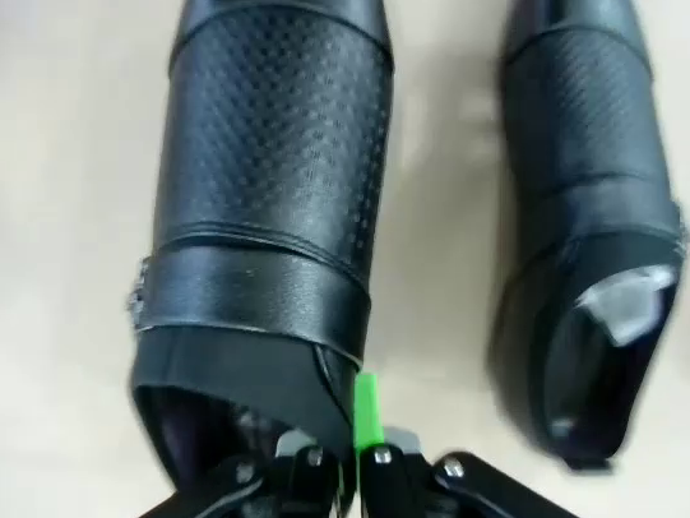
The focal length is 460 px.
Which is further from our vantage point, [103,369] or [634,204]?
[103,369]

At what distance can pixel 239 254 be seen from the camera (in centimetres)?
11.4

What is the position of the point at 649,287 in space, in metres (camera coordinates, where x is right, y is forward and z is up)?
(0.130, 0.167, -0.011)

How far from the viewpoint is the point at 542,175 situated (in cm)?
17.8

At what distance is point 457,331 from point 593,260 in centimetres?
11.7

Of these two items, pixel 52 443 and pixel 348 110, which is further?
pixel 52 443

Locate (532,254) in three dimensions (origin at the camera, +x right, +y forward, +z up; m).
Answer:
(0.076, 0.178, 0.002)

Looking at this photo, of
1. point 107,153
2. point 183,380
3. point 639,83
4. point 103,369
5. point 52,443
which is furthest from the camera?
point 52,443

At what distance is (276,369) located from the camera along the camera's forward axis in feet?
0.359

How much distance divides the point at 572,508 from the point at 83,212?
407mm

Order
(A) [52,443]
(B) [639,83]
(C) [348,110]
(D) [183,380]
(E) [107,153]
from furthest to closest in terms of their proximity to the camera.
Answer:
(A) [52,443] → (E) [107,153] → (B) [639,83] → (C) [348,110] → (D) [183,380]

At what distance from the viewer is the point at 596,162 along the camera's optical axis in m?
0.160

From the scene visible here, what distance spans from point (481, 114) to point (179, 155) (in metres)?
0.159

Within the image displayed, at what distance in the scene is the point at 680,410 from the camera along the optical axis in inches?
10.81

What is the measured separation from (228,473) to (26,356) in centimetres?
26.7

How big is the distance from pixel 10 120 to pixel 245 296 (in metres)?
0.235

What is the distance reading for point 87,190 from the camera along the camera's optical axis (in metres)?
0.238

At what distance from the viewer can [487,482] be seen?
9.1cm

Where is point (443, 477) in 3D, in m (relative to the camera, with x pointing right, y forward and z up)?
(0.022, 0.094, -0.048)

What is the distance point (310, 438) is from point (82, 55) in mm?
237

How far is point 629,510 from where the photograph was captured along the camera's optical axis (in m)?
0.303

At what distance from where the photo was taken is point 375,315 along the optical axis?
0.840 ft

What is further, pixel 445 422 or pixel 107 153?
pixel 445 422
